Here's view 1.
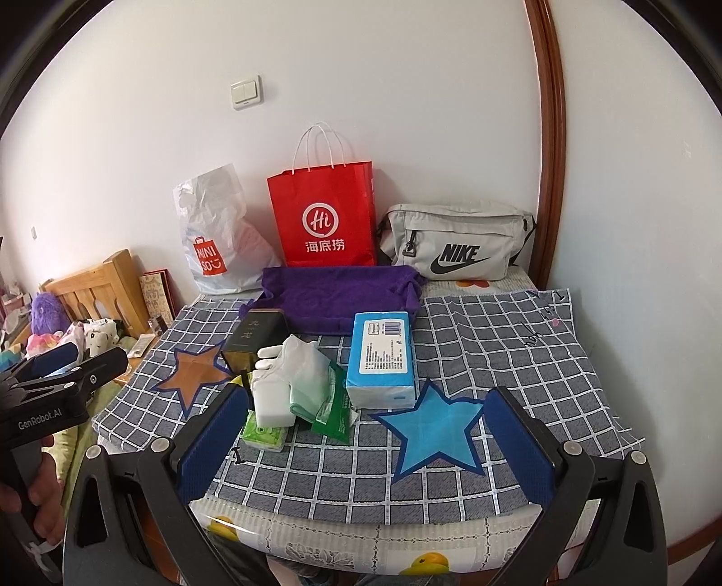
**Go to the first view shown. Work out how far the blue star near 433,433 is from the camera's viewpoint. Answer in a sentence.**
The range from the camera to the blue star near 433,433 is 331 millimetres.

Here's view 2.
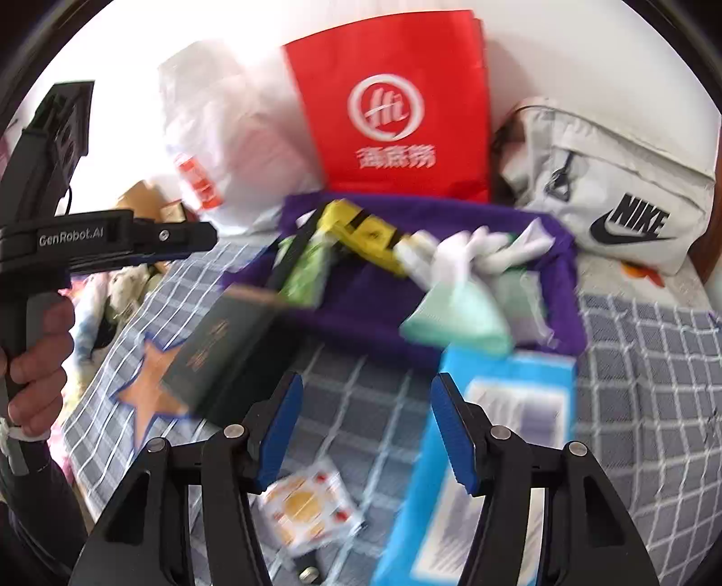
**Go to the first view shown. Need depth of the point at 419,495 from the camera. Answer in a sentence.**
In camera coordinates, the point at 419,495 has a depth of 263 millimetres.

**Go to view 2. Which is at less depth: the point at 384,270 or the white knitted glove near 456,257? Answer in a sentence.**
Of the point at 384,270 and the white knitted glove near 456,257, the shallower in depth is the white knitted glove near 456,257.

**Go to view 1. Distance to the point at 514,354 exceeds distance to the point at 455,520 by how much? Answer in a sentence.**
Along the optical axis, the point at 514,354 is offset behind the point at 455,520 by 192 millimetres.

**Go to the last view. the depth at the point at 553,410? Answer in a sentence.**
The distance from the camera to the point at 553,410 is 123 millimetres.

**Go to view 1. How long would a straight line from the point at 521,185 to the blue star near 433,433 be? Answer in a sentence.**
The 3D distance between the point at 521,185 and the blue star near 433,433 comes to 684 millimetres.

